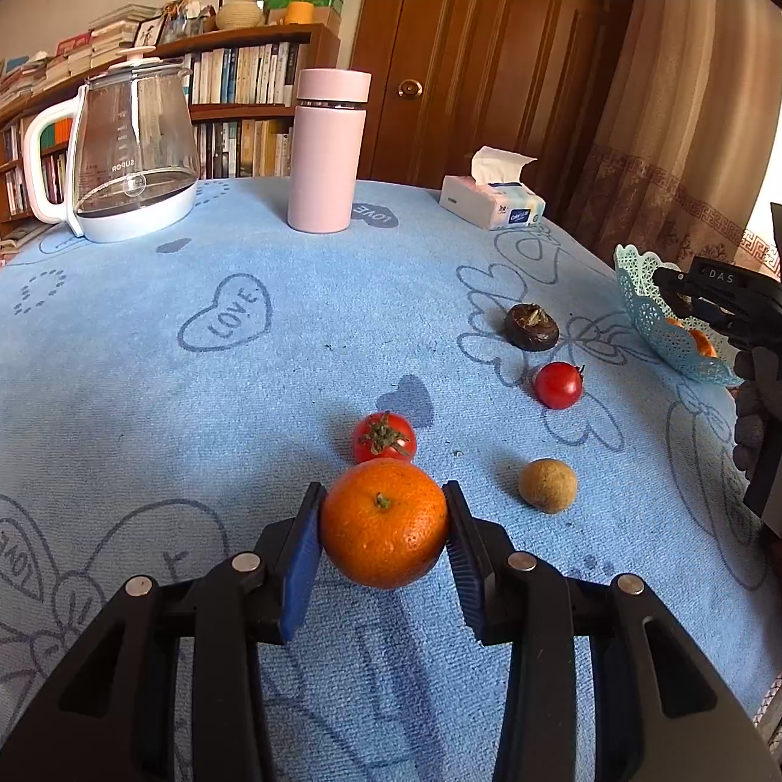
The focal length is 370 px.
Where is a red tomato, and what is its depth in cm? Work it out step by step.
Position in the image: (382, 435)
Edge pixels: (352, 437), (414, 436)
Size in pixels = sqrt((414 - 352)**2 + (437 - 436)**2) = 62 px
True size ~ 2.5 cm
Depth = focal length * true size / size in pixels = 370 * 2.5 / 62 = 14.9 cm
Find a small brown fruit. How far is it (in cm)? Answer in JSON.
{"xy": [545, 484], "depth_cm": 14.8}
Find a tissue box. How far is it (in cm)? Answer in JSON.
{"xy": [502, 204], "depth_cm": 39.6}
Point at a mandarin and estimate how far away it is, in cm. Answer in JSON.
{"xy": [382, 514], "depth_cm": 9.4}
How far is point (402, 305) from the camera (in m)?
0.257
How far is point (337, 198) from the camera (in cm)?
31.0
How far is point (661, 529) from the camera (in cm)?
15.6
